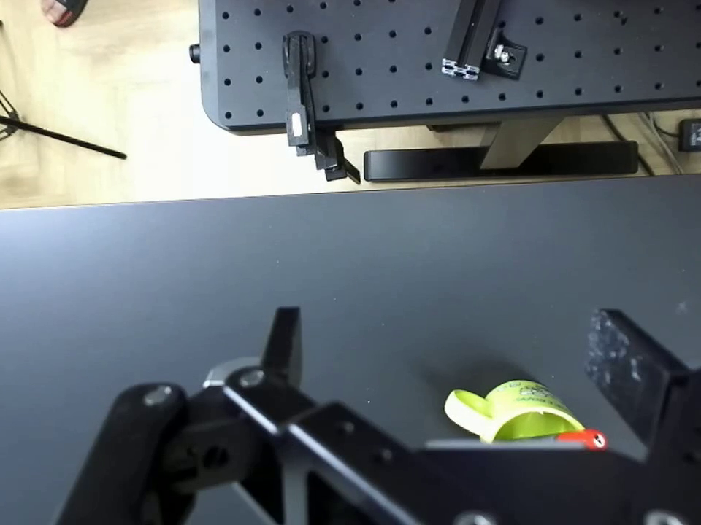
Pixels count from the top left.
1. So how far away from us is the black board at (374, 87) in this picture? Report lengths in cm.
The camera is 47.0 cm from the black board at (374, 87).
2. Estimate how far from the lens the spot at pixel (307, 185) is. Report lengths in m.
Its depth is about 1.386 m.
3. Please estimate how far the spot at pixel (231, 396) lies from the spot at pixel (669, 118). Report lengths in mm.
Best guess: 1347 mm.
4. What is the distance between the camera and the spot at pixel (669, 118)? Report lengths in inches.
Around 46.8 in.
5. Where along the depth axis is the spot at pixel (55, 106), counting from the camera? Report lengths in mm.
Its depth is about 1488 mm.
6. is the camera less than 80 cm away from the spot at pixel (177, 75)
No
